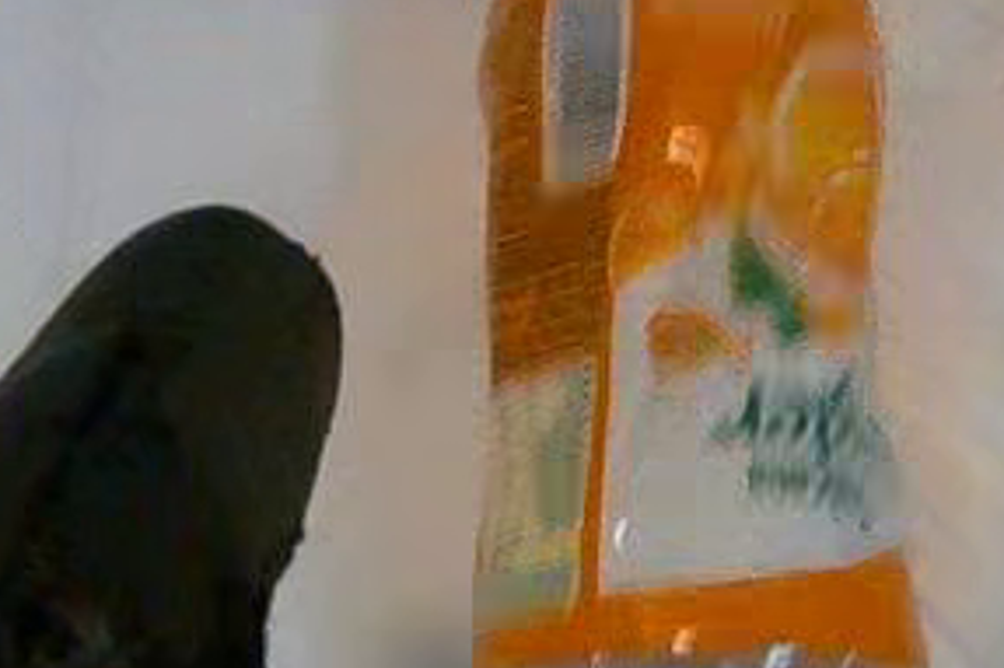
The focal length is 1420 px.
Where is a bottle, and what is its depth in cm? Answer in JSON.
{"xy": [690, 564], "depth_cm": 15.5}
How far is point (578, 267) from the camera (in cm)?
16.9
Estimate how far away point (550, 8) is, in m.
0.182
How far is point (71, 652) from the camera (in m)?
0.064
